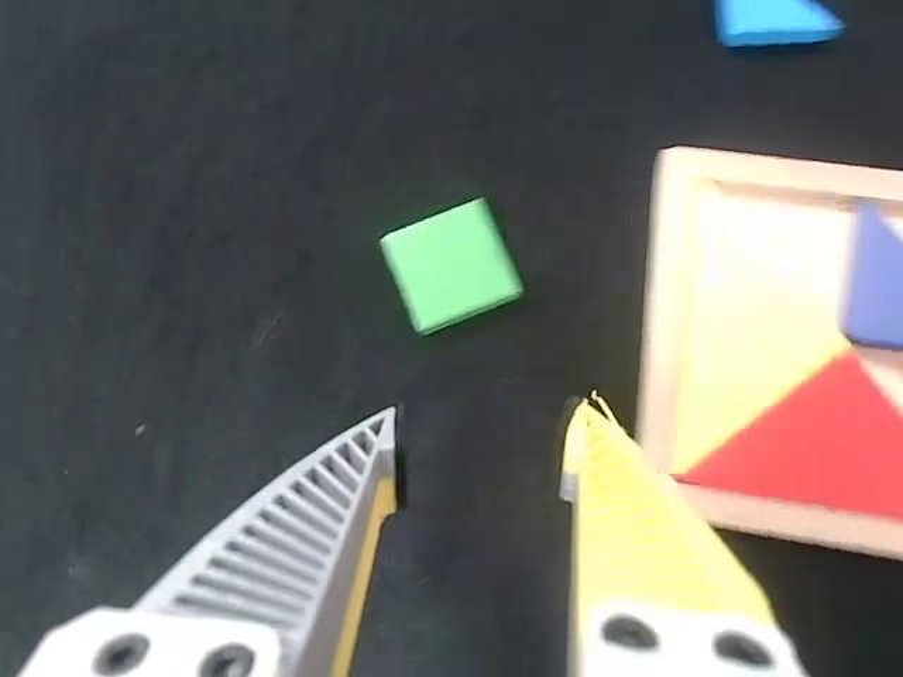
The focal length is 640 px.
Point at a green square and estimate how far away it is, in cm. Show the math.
Location: (449, 261)
Opposite edges: (398, 287), (503, 245)
Size in pixels = sqrt((503 - 398)**2 + (287 - 245)**2) = 113 px
Real size ~ 3.7 cm
Depth = focal length * real size / size in pixels = 640 * 3.7 / 113 = 21.0 cm
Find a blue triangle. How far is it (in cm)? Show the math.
Location: (872, 323)
Opposite edges: (872, 206), (872, 344)
Size in pixels = 344 - 206 = 138 px
Real size ~ 4.6 cm
Depth = focal length * real size / size in pixels = 640 * 4.6 / 138 = 21.3 cm
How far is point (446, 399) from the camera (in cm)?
21.1
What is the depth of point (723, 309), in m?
0.208
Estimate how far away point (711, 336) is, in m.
0.206
